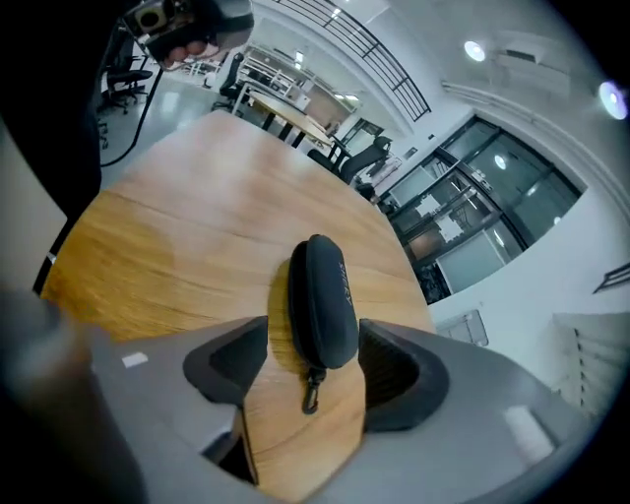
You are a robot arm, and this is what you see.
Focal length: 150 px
Prompt: Next: the spot at (184, 248) or the spot at (430, 284), which is closer to the camera?
Response: It's the spot at (184, 248).

Prompt: I'm trying to figure out if the spot at (334, 203) or the case at (322, 294) is closer to the camera. Which?
Response: The case at (322, 294) is nearer the lens.

Prompt: Figure out whether the spot at (420, 126) or the spot at (235, 301) is nearer the camera.
Response: The spot at (235, 301) is nearer the lens.

Prompt: Tell me how far it is between the spot at (184, 248) and the spot at (420, 126). In inches, please. Roughly is fine.
Response: My estimate is 212 in.

Prompt: For this image, determine the depth of the spot at (196, 157). In inches, please. Roughly is fine.
Response: Estimated at 7 in.

Prompt: Depth to the spot at (443, 226), please. In inches, please. Roughly is fine.
Response: It's about 101 in away.

